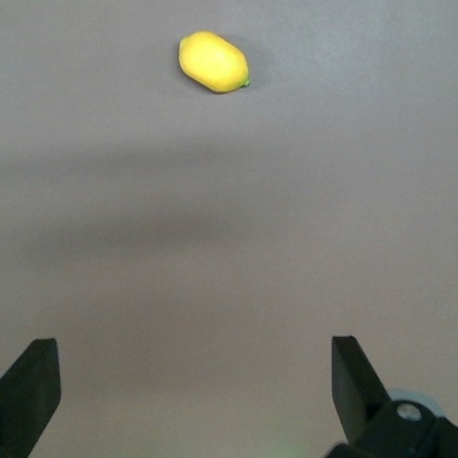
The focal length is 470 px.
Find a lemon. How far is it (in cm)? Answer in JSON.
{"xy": [212, 61], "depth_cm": 53.3}
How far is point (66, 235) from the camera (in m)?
0.629
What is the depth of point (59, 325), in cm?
65.4
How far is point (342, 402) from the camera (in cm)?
13.8
